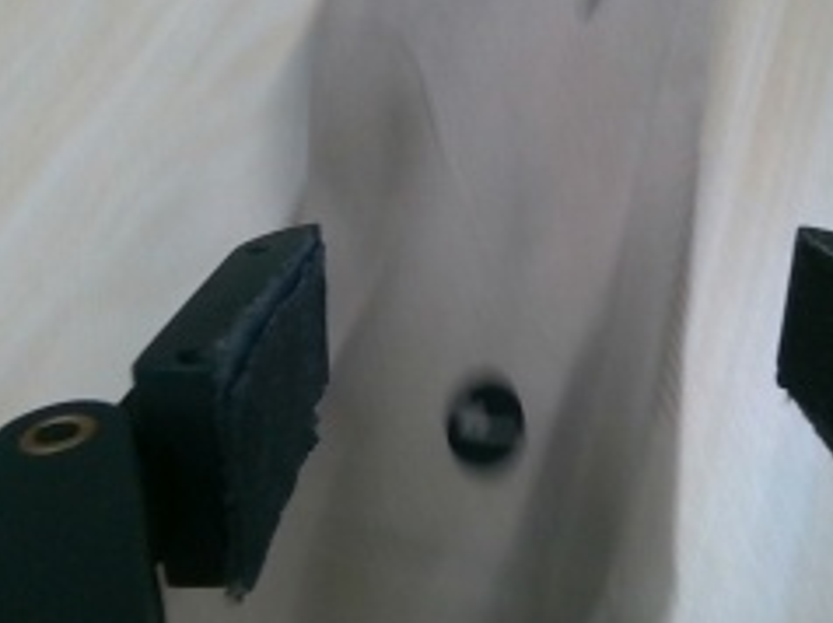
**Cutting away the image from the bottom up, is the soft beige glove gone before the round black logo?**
no

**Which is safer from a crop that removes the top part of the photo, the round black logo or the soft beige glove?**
the round black logo

